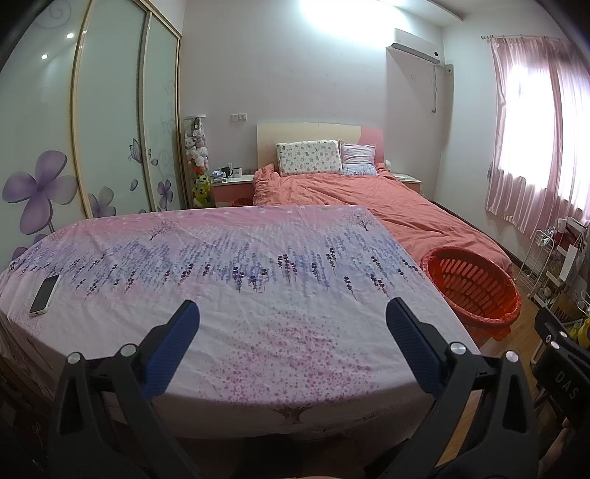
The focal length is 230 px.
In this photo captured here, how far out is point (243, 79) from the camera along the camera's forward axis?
76.53 inches

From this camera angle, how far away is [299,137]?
2259 millimetres

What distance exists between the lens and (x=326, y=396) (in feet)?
0.66

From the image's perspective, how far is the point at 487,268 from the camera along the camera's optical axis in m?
0.43

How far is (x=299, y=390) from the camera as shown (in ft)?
0.68

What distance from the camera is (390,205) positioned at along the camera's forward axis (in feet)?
4.97

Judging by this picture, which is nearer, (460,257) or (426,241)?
(460,257)

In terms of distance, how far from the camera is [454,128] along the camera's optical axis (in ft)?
7.42

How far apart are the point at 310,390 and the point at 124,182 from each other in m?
1.63

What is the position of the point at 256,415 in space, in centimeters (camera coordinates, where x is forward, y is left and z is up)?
(20.0, 4.1, -19.8)

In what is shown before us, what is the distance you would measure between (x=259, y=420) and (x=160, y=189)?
2.03 metres

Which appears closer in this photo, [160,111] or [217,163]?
[160,111]

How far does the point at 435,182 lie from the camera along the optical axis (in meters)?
2.85

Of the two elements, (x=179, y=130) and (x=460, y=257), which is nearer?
(x=460, y=257)

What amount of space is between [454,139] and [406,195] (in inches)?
68.28

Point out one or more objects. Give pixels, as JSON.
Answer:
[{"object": "white phone", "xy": [45, 294]}]

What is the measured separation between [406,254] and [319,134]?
217.8cm

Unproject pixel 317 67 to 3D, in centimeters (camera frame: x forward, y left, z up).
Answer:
(198.0, -27.4, 193.8)
